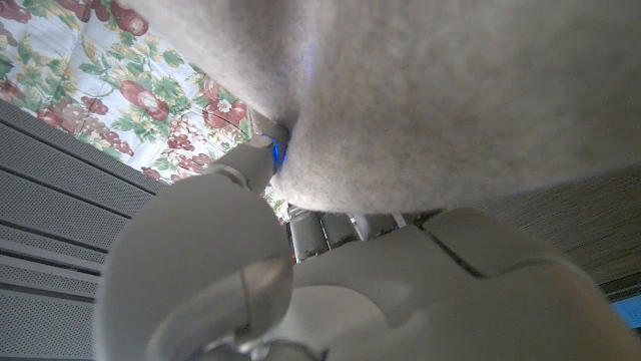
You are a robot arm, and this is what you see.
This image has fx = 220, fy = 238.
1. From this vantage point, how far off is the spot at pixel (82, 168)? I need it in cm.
It's 115.3 cm away.
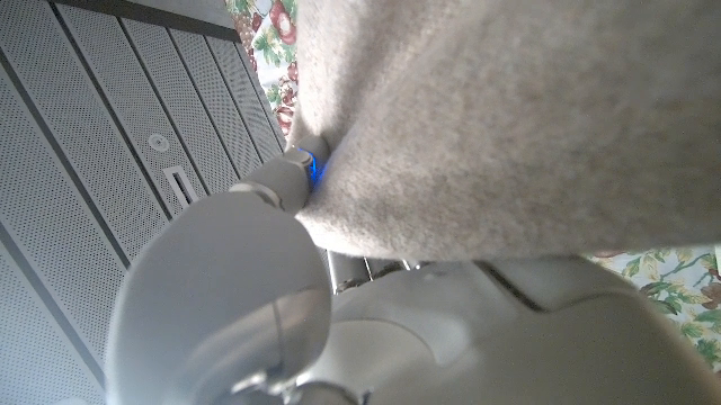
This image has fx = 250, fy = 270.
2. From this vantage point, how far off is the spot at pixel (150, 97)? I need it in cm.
It's 112.8 cm away.
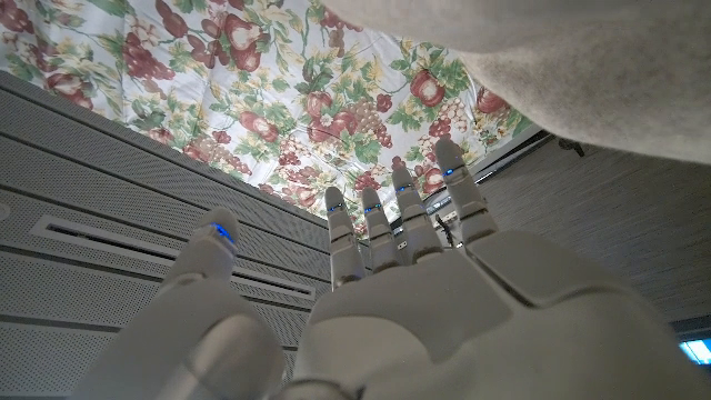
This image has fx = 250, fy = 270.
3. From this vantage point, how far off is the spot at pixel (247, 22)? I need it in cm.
It's 47.0 cm away.
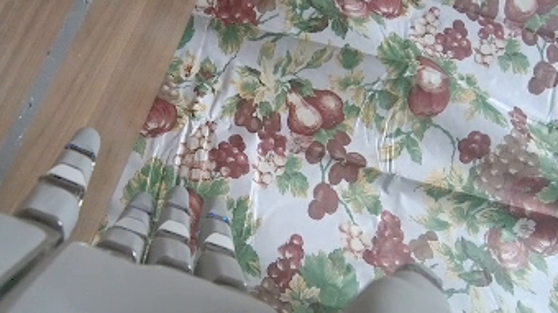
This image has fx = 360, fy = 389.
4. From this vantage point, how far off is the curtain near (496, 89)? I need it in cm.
It's 62.4 cm away.
